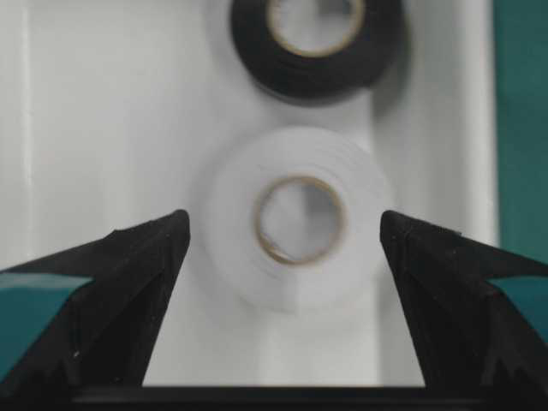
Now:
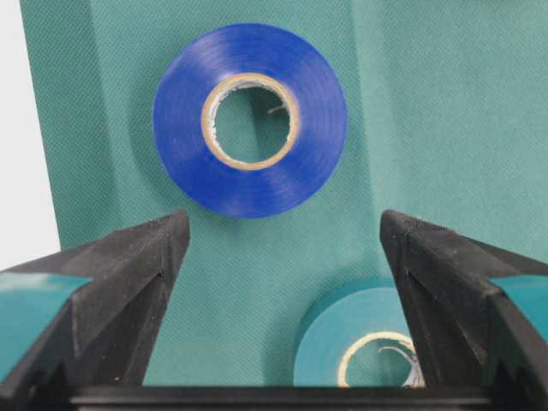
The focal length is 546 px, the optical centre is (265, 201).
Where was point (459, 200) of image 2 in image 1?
out of view
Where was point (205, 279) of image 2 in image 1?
out of view
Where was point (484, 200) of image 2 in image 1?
out of view
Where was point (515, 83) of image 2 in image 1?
out of view
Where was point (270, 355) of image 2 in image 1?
out of view
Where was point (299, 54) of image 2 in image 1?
out of view
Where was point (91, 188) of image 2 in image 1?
out of view
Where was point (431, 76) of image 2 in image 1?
out of view
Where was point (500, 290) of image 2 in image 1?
on the gripper
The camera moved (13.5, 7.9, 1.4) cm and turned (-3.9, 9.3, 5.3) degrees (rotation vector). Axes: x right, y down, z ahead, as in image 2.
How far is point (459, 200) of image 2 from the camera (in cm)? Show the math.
Same point in image 1: out of view, so can't triangulate
Depth by eye ≈ 22.8 cm
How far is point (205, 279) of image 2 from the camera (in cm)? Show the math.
Same point in image 1: out of view, so can't triangulate
Depth by eye ≈ 22.9 cm
